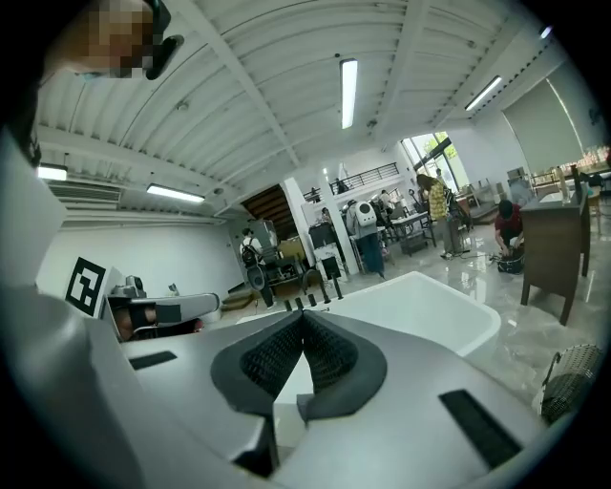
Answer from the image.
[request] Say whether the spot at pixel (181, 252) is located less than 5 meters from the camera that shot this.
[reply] yes
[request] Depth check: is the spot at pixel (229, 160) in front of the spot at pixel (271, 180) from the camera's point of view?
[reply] yes
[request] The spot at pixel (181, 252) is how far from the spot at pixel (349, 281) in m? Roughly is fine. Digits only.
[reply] 3.9
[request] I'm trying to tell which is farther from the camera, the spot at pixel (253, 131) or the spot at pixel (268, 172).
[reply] spot at pixel (268, 172)
